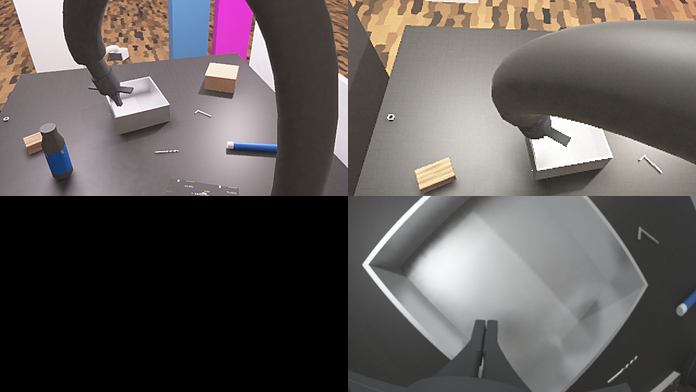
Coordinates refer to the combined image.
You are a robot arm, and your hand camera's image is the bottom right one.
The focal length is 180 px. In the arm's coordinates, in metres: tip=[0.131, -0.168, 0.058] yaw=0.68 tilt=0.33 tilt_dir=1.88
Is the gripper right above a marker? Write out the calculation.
Marker: pixel (690, 300)
Where the gripper would land: (485, 316)
Error right in the image ≈ 0.340 m
Error up in the image ≈ 0.003 m
Image right, in the arm's axes = (cos(yaw), sin(yaw)) = (cos(0.68), sin(0.68)) = (0.778, 0.629)
Image up, in the arm's axes = (-sin(yaw), cos(yaw)) = (-0.629, 0.778)
Move = error right × image right + error up × image up = 0.340 × (0.778, 0.629) + 0.003 × (-0.629, 0.778) = (0.263, 0.216) m
New position = tip + move = (0.131, -0.168) + (0.263, 0.216) = (0.394, 0.048) m
Distance to move = √(0.263² + 0.216²) = 0.340 m
Lined up (within 0.02 m)? 0.340 ≥ 0.02, so no
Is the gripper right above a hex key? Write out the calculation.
Hex key: pixel (646, 233)
Where the gripper would land: (485, 316)
Error right in the image ≈ 0.205 m
Error up in the image ≈ 0.096 m
Image right, in the arm's axes = (cos(yaw), sin(yaw)) = (cos(0.68), sin(0.68)) = (0.778, 0.629)
Image up, in the arm's axes = (-sin(yaw), cos(yaw)) = (-0.629, 0.778)
Move = error right × image right + error up × image up = 0.205 × (0.778, 0.629) + 0.096 × (-0.629, 0.778) = (0.099, 0.204) m
New position = tip + move = (0.131, -0.168) + (0.099, 0.204) = (0.230, 0.036) m
Distance to move = √(0.099² + 0.204²) = 0.227 m
Lined up (within 0.02 m)? 0.227 ≥ 0.02, so no
